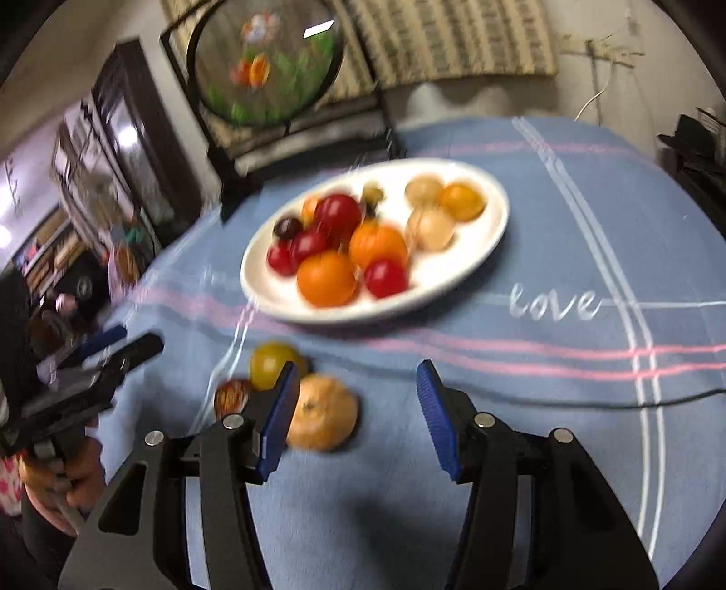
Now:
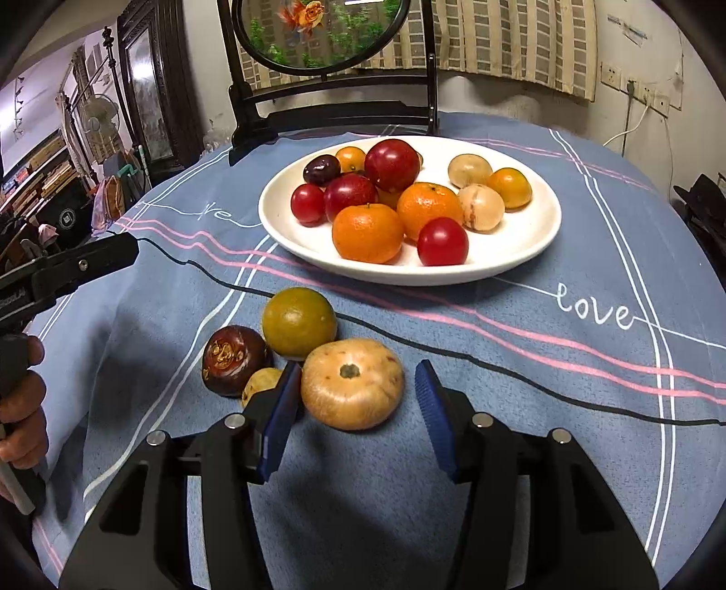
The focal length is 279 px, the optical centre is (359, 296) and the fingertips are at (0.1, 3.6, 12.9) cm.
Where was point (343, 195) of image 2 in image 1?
[304, 249]
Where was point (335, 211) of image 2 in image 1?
[298, 265]
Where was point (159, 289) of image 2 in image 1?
[175, 350]
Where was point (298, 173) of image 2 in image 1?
[269, 234]
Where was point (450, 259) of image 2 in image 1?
[396, 289]
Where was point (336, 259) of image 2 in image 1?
[300, 309]
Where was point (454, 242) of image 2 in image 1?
[395, 274]
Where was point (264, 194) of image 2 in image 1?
[245, 257]
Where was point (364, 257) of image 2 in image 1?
[322, 303]
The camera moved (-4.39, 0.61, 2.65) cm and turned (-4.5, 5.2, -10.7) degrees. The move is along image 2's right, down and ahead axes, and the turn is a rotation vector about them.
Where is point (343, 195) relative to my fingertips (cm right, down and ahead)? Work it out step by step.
Match in image 1: (304, 249)
Lens distortion: small
With the camera's turn undone = (304, 249) rotated by (4.5, -5.2, 10.7) degrees = (288, 213)
Shift in x = 288 − 343 = -55 px
Pixels from centre = 288 − 359 = -71 px
Depth = (focal length × move right − pixels from centre × move ahead) ÷ shift = (279 × (-4.39) − (-71) × 2.65) ÷ (-55) = (-1224.81 − (-188.15)) ÷ (-55) = -1036.66 ÷ (-55) = 18.8 cm
Right of the camera ≈ -1.1 cm
Down from the camera ≈ -7.1 cm
From the fingertips = (right, down, depth) − fingertips = (-1.1, -7.1, 18.8) − (0.1, 3.6, 12.9) = (-1.2, -10.7, 5.9) cm
Between the fingers? no
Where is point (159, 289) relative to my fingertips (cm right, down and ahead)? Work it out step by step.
Match in image 1: (175, 350)
Lens distortion: too large to triangulate
Depth ≈ 20.3 cm
Right of the camera ≈ -18.0 cm
Down from the camera ≈ -0.6 cm
From the fingertips = (right, down, depth) − fingertips = (-18.0, -0.6, 20.3) − (0.1, 3.6, 12.9) = (-18.1, -4.2, 7.4) cm
Between the fingers? no
